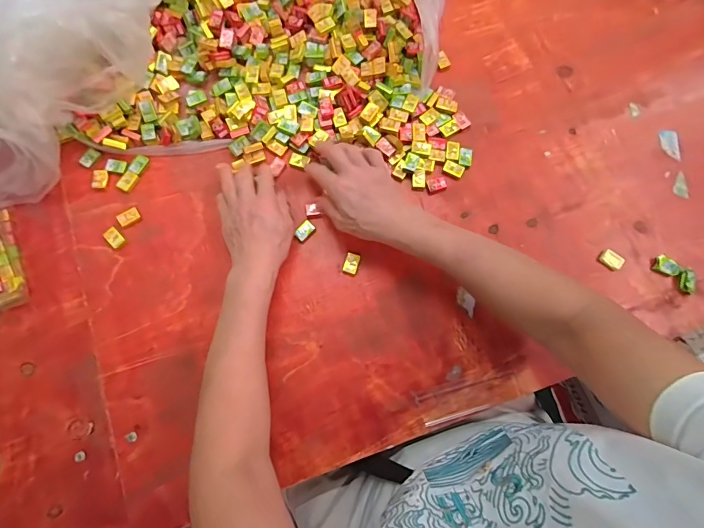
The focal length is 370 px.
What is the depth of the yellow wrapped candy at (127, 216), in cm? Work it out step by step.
Edges: (118, 223), (139, 211)
Physical size ≈ 3.1 cm
Size in the image = √((139 - 118)² + (223 - 211)²) = 24 px
Distance = focal length · physical size / size in the image = 370 · 3.1 / 24 = 47.8 cm
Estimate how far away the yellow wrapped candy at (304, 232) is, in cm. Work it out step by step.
Edges: (312, 223), (297, 239)
Physical size ≈ 2.8 cm
Size in the image = √((312 - 297)² + (239 - 223)²) = 22 px
Distance = focal length · physical size / size in the image = 370 · 2.8 / 22 = 47.1 cm
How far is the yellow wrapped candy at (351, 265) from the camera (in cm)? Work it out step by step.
Edges: (355, 253), (348, 274)
Physical size ≈ 2.8 cm
Size in the image = √((355 - 348)² + (274 - 253)²) = 22 px
Distance = focal length · physical size / size in the image = 370 · 2.8 / 22 = 47.1 cm
